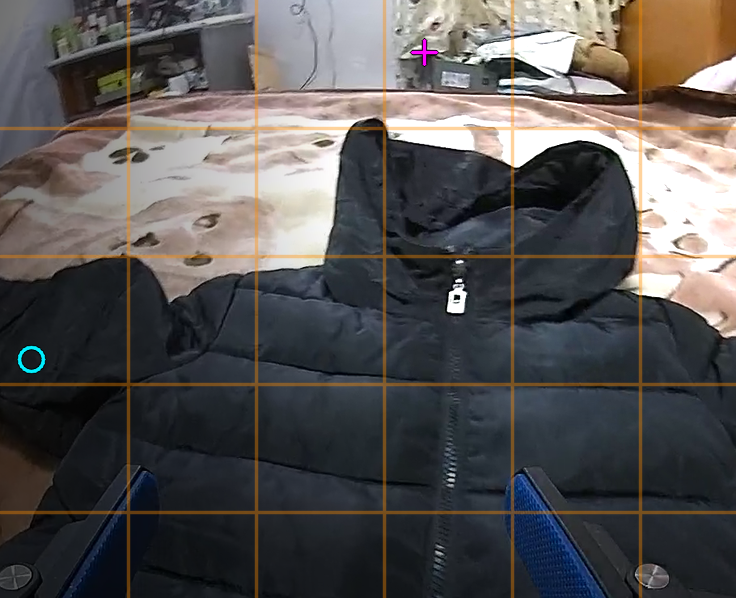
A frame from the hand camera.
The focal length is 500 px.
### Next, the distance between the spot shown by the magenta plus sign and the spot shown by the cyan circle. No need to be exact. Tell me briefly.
~175 centimeters

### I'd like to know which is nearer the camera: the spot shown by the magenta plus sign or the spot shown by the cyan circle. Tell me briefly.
That's the spot shown by the cyan circle.

